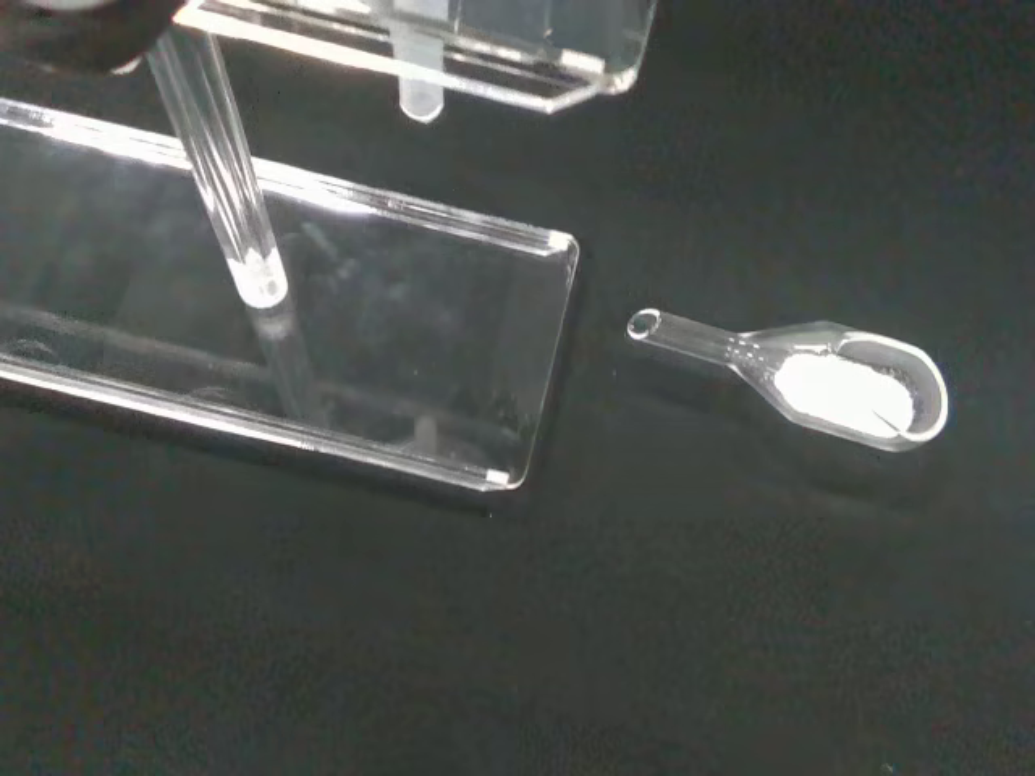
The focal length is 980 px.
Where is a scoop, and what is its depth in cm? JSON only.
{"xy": [861, 387], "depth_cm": 33.2}
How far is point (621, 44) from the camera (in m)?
0.152
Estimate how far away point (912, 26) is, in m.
0.405
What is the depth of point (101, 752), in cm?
27.5
